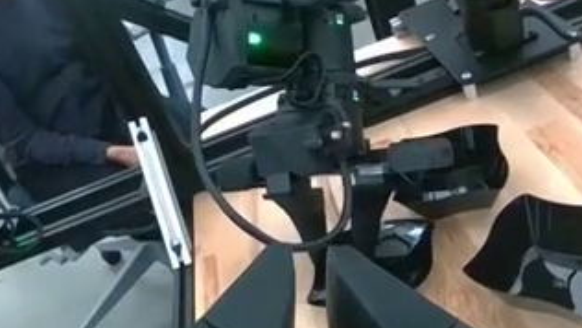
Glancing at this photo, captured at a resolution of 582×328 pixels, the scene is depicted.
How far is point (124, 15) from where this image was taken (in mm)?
548

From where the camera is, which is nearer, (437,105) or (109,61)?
(109,61)

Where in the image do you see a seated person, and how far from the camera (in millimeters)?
[13,37], 1148 millimeters

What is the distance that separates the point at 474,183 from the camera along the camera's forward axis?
494mm

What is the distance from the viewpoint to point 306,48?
1.369 ft

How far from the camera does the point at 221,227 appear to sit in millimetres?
603

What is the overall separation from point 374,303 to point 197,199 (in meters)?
0.588

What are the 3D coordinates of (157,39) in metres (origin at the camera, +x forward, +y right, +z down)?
(0.567, -0.129, -0.119)

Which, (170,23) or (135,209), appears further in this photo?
(135,209)

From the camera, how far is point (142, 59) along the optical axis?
58.6 cm

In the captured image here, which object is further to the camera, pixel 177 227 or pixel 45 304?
pixel 45 304

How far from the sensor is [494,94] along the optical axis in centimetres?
60.9

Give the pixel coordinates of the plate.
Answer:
(452,175)

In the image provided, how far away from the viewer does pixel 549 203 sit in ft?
1.393

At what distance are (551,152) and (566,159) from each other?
15mm

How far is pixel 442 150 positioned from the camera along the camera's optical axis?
426mm

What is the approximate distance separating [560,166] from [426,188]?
10.8 centimetres

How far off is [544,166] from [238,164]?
9.87 inches

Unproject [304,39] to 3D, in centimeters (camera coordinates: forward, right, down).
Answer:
(41.7, 0.9, -8.6)
